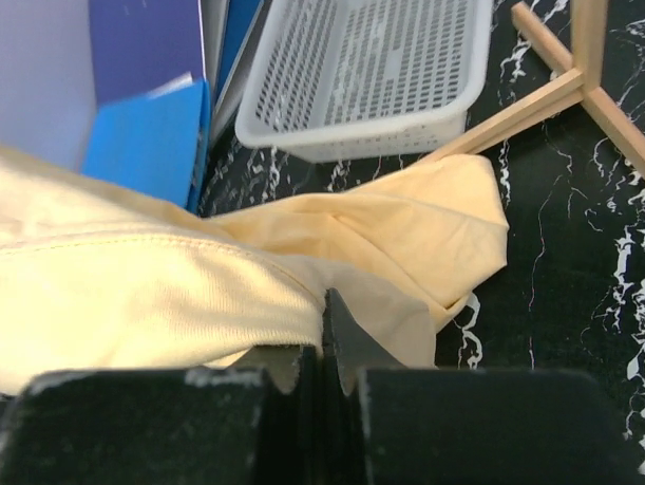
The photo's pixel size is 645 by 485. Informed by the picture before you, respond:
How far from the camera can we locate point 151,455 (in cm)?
3.0

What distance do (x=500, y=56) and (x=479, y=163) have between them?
0.16 meters

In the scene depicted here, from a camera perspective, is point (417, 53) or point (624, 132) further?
point (417, 53)

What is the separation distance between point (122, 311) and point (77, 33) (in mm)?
852

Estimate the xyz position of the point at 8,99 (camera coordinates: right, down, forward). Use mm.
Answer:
(-519, -236, 680)

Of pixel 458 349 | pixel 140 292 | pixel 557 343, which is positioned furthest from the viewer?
pixel 458 349

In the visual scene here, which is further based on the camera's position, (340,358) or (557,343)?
(557,343)

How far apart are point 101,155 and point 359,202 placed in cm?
58.6

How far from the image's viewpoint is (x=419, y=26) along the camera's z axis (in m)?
0.53

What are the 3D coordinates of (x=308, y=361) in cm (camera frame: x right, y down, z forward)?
(-0.3, 2.4, 8.3)

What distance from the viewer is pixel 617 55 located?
398 mm

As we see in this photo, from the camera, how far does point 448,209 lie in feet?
1.20

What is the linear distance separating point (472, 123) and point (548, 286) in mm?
195

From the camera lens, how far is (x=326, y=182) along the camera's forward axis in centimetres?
51.0

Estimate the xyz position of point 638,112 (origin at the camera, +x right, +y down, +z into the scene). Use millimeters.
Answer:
(286, -118, 369)

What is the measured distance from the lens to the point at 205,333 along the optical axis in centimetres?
10.9

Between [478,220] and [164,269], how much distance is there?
12.05 inches

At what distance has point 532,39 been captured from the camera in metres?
0.44

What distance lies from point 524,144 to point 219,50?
46.7 cm

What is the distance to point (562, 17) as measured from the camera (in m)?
0.44

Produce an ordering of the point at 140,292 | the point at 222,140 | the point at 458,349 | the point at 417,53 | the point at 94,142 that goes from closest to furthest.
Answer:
the point at 140,292 < the point at 458,349 < the point at 417,53 < the point at 222,140 < the point at 94,142

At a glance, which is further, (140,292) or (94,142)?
(94,142)

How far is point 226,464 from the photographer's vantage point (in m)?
0.03
